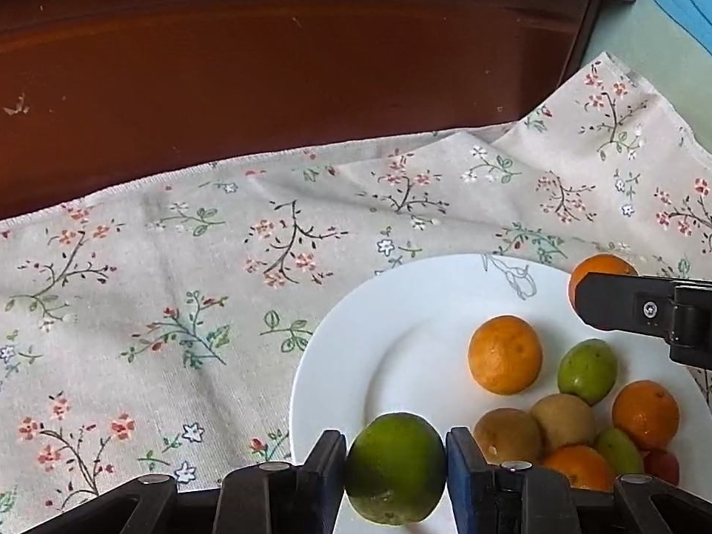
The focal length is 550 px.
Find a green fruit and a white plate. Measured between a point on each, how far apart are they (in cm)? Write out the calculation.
Green fruit: pixel (396, 469), depth ≈ 13.5 cm
White plate: pixel (355, 362), depth ≈ 23.7 cm
Offset in the image plane ≈ 2.5 cm
Depth offset = 23.7 - 13.5 = 10.2 cm
Distance = √(offset in the image plane² + depth offset²) = √(2.5² + 10.2²) = 10.5 cm
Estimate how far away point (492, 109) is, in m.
0.381
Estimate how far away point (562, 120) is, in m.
0.367
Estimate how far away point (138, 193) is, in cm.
28.5
